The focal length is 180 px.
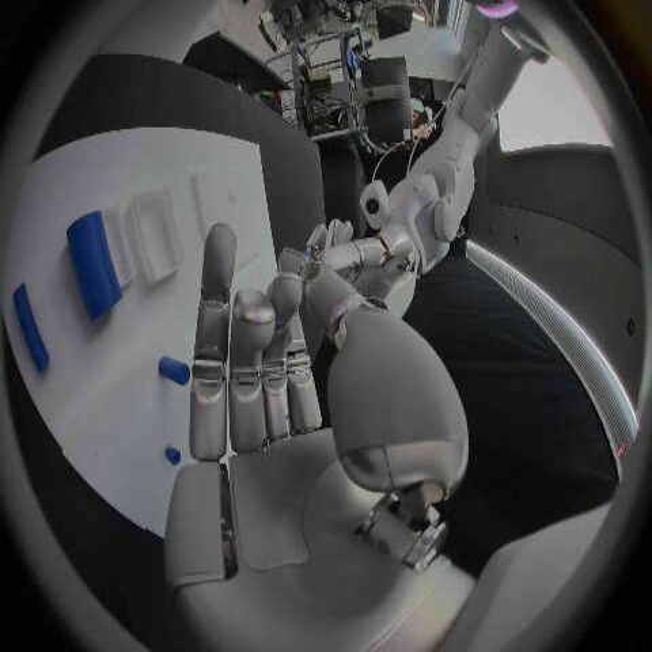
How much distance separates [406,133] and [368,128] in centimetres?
24.6

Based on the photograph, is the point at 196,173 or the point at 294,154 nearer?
the point at 196,173

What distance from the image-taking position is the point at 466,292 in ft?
4.948

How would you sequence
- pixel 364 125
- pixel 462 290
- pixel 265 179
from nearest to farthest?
pixel 265 179, pixel 364 125, pixel 462 290

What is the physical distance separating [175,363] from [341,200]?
136.7cm

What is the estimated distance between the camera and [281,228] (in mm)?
375

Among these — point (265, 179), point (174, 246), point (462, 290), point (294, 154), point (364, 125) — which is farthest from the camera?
point (462, 290)

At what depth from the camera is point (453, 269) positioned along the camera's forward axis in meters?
1.995

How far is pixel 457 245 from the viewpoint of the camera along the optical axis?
232.8cm

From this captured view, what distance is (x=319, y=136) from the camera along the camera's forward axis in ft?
2.995

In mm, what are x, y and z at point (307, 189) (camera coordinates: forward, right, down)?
(499, -46, -331)

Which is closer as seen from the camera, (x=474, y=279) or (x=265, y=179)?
(x=265, y=179)

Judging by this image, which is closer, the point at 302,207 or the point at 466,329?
the point at 302,207

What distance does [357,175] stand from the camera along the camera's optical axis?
1.164m

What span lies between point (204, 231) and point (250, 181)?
12.4 centimetres

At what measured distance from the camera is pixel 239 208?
23.6 cm

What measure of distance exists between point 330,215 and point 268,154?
3.553ft

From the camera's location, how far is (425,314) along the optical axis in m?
1.330

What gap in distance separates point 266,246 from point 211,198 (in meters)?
0.139

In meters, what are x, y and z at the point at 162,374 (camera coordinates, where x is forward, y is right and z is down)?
(0.131, -0.153, 0.038)

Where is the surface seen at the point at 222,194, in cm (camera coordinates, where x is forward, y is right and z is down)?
(19.9, -13.5, -13.9)

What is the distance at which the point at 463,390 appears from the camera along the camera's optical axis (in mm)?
768

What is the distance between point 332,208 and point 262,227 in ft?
3.699
